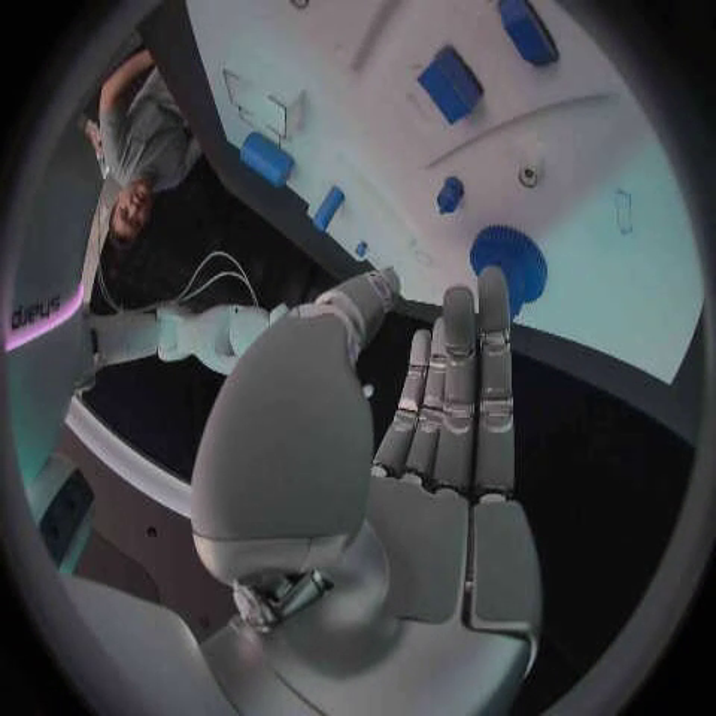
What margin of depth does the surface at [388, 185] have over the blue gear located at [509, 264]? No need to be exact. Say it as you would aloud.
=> four centimetres
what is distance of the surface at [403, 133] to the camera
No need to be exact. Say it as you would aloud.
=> nine centimetres
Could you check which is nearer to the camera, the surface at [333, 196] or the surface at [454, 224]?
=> the surface at [454, 224]
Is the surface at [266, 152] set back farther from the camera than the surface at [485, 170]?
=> yes
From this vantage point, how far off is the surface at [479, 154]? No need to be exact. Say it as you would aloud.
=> eight centimetres
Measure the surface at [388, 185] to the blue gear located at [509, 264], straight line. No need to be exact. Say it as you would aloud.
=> eleven centimetres
